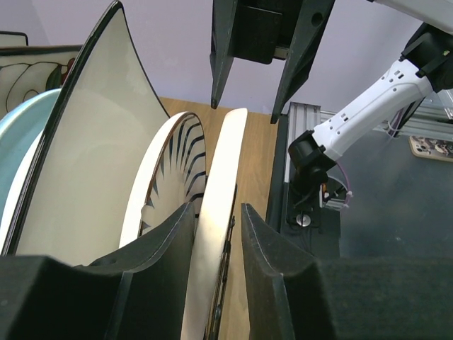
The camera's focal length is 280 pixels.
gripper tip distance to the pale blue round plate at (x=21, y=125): 5.2 inches.
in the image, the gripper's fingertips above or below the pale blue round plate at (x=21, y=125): Below.
